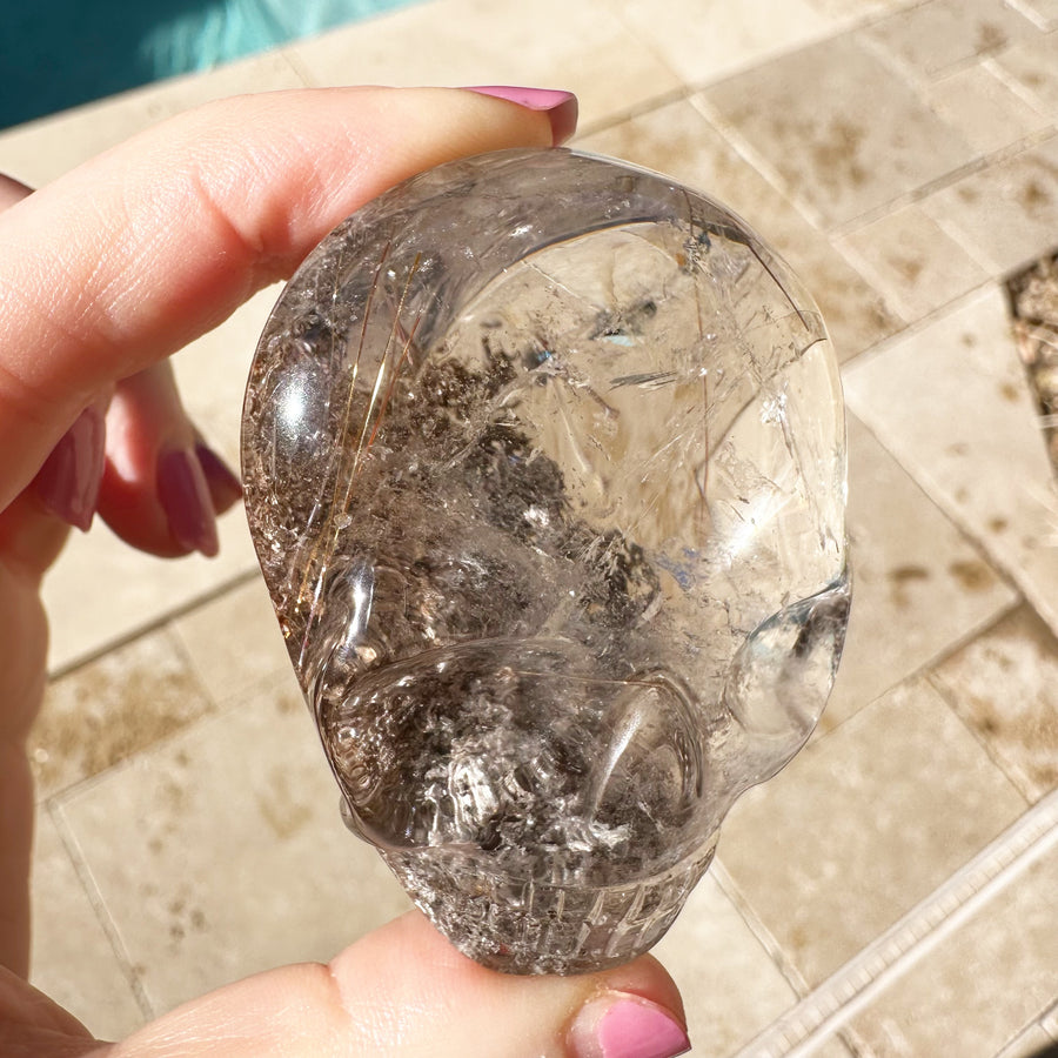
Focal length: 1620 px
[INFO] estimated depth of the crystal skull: 15.2 centimeters
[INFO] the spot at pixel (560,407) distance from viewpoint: 15.1 centimeters
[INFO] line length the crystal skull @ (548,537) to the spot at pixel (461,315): 2.2 centimeters
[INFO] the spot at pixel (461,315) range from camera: 15.1 centimeters
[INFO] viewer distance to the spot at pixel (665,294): 15.2 centimeters
